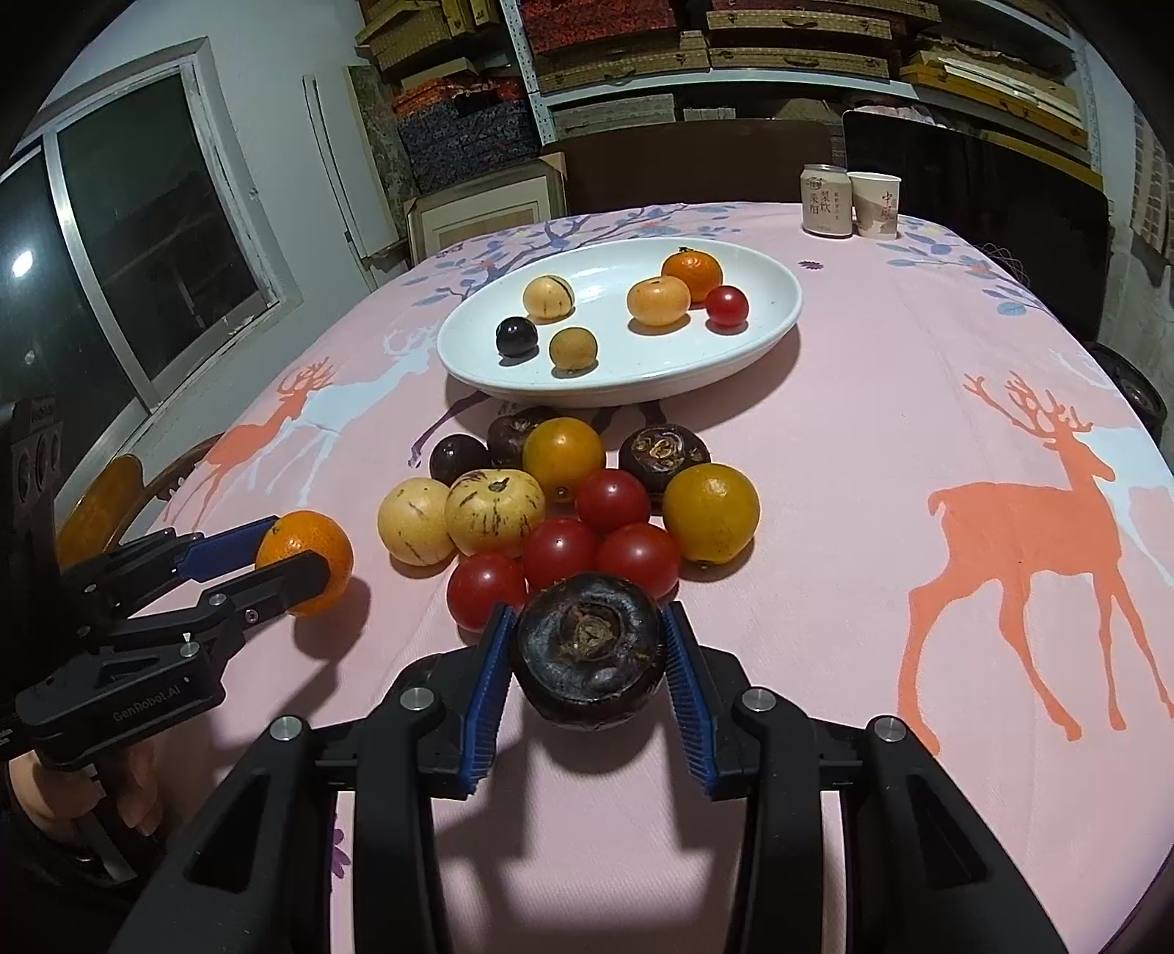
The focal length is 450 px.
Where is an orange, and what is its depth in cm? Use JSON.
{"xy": [299, 531], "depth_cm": 15.8}
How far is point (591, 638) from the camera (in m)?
0.111
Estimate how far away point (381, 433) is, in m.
0.294
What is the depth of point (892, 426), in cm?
19.9
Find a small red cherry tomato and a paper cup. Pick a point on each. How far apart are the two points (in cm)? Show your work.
Small red cherry tomato: pixel (609, 501), depth ≈ 17.3 cm
Paper cup: pixel (874, 190), depth ≈ 35.9 cm
Difference in the image plane ≈ 49.2 cm
Depth difference = 35.9 - 17.3 = 18.6 cm
Distance = √(difference in the image plane² + depth difference²) = √(49.2² + 18.6²) = 52.6 cm
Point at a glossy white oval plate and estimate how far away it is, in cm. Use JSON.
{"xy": [625, 356], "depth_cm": 27.5}
